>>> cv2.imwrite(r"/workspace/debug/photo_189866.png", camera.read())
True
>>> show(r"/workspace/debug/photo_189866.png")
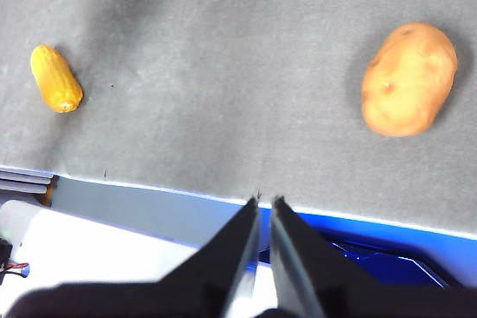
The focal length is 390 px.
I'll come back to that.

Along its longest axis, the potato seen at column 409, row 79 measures 91 mm.
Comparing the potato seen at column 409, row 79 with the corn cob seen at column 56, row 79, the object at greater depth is the corn cob.
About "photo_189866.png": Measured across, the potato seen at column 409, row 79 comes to 62 mm.
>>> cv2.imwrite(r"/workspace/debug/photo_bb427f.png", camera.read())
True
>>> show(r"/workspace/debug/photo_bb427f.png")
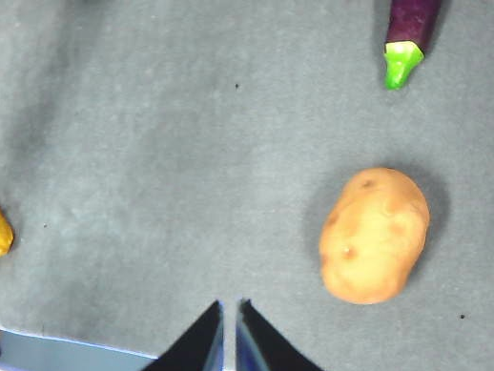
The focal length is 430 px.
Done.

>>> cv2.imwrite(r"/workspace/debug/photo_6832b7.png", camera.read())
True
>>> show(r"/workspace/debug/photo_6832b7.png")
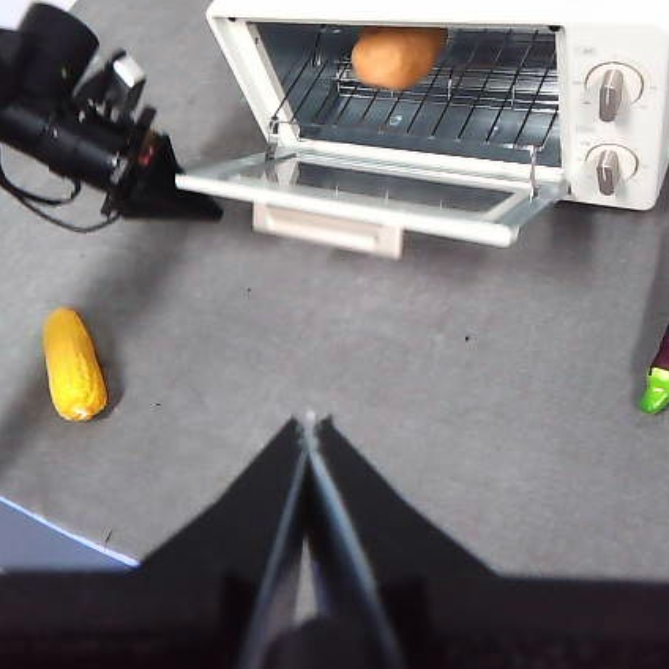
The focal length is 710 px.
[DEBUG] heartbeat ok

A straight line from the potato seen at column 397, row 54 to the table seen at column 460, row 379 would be 263 mm long.
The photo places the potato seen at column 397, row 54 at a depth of 565 mm.
